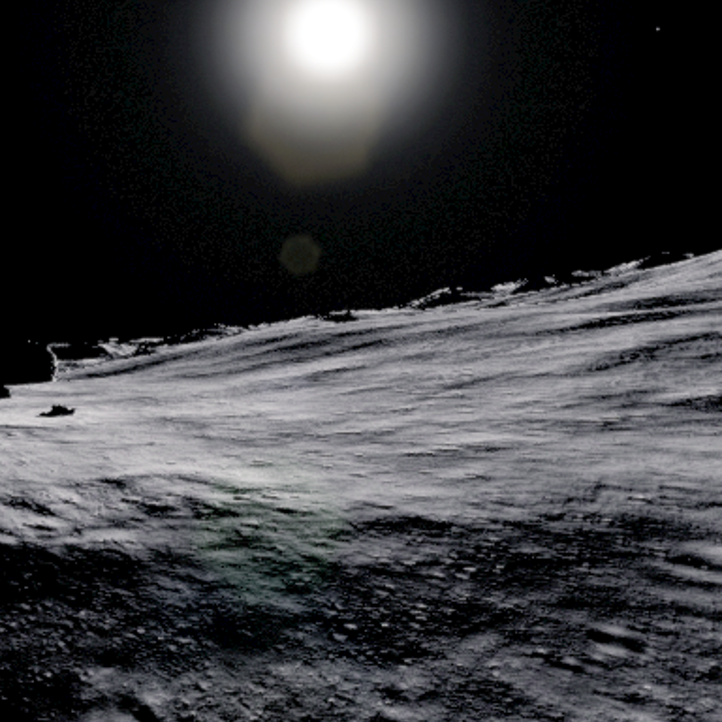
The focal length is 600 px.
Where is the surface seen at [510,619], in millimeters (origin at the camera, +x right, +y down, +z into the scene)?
(2868, 5119, 12823)

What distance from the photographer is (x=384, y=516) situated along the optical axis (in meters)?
18.4

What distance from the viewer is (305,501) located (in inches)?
781

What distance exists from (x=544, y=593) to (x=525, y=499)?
5.43m

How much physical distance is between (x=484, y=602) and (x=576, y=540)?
379 centimetres

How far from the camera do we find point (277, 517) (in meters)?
18.4

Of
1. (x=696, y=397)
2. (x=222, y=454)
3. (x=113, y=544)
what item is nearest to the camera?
(x=113, y=544)

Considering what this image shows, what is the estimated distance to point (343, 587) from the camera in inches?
560

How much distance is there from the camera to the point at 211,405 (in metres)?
45.2

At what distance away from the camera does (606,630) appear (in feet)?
40.4

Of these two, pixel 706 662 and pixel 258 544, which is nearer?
pixel 706 662

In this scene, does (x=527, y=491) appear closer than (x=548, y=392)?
Yes

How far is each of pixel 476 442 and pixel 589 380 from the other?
1446cm

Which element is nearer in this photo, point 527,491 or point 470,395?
point 527,491

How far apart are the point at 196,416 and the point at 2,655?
27327mm

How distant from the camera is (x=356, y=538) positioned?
1680cm

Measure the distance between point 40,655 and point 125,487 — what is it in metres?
9.48

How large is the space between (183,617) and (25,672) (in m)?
3.14

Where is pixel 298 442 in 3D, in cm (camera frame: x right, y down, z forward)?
(-306, 381, 2812)

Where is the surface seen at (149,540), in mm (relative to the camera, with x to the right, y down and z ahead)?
(-5975, 5032, 16651)

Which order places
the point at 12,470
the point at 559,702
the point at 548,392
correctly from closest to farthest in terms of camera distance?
the point at 559,702, the point at 12,470, the point at 548,392

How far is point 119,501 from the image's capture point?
63.9 feet

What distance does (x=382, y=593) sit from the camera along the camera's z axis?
1398 cm
